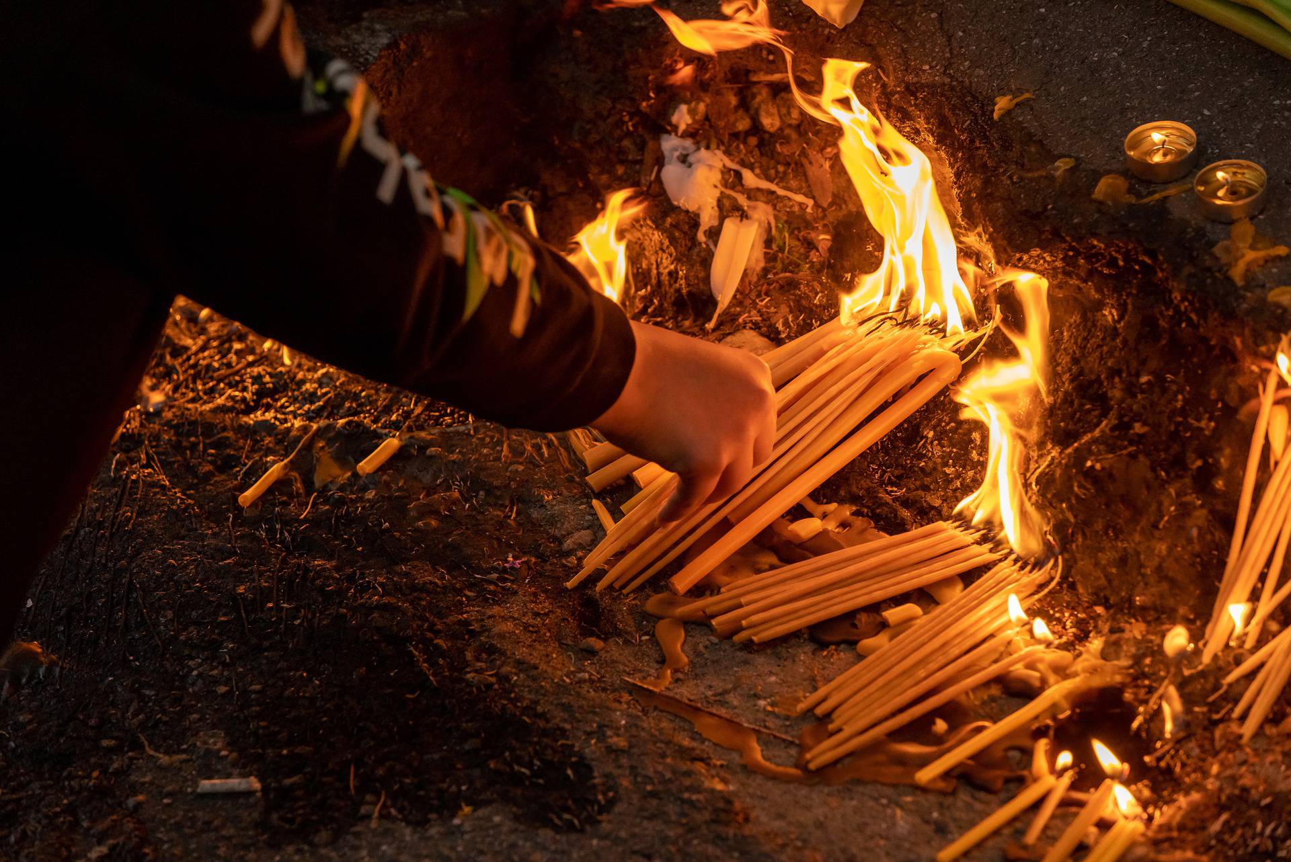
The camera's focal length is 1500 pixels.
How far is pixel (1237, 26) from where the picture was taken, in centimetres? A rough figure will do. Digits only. 84
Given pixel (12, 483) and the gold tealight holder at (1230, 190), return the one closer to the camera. pixel (12, 483)
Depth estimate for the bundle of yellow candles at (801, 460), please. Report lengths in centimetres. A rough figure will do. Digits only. 83
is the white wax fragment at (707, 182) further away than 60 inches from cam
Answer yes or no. No.
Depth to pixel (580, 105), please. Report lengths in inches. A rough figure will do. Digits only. 41
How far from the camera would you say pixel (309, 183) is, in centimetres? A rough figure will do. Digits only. 56
